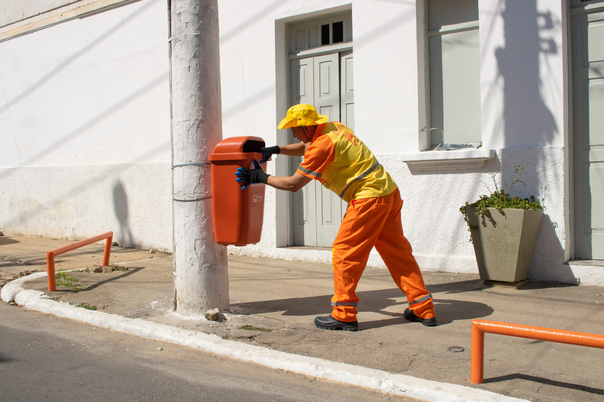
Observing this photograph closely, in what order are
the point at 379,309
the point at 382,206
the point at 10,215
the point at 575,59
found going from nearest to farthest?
the point at 382,206
the point at 379,309
the point at 575,59
the point at 10,215

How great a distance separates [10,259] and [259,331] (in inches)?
215

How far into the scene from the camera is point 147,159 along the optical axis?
9.05m

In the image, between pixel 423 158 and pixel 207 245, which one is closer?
pixel 207 245

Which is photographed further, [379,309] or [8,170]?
[8,170]

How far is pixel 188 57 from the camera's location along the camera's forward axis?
4.35 metres

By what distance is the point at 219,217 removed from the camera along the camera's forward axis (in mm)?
4293

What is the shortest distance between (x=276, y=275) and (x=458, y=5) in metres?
3.95

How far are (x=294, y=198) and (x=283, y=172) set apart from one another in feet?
1.60

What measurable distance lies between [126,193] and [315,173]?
19.9ft

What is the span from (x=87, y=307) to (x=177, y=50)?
7.97ft

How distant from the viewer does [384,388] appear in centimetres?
311

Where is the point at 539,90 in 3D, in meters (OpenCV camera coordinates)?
(2.56, -1.19, 5.79)

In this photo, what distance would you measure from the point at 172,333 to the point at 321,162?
1.73 metres

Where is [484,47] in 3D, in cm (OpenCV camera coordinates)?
(207, -174, 609)

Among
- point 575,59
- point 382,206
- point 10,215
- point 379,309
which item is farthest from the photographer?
point 10,215

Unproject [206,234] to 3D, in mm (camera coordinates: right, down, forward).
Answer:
(-785, 277, 4414)

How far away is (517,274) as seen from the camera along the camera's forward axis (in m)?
5.51

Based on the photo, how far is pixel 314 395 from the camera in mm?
3098

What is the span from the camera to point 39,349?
3943 millimetres

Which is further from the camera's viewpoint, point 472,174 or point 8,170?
point 8,170

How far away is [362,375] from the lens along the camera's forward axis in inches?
127

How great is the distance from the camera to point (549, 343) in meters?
3.90
